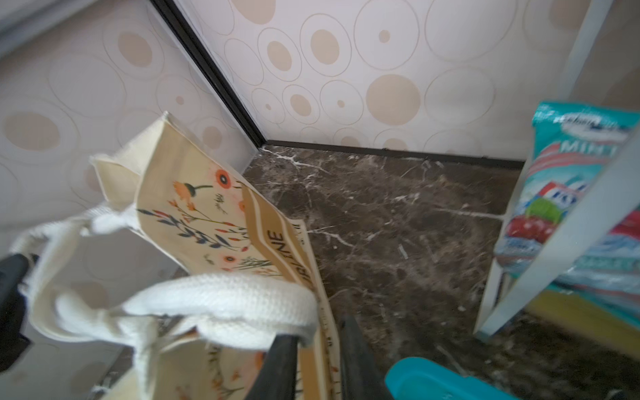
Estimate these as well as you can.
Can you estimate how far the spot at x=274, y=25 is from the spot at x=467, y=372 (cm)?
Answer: 58.6 cm
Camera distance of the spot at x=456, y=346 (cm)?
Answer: 28.9 cm
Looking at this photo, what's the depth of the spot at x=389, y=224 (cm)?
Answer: 40.9 cm
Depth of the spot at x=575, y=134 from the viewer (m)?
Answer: 0.180 m
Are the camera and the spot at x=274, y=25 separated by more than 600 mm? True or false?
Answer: False
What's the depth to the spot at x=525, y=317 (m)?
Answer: 0.281 m
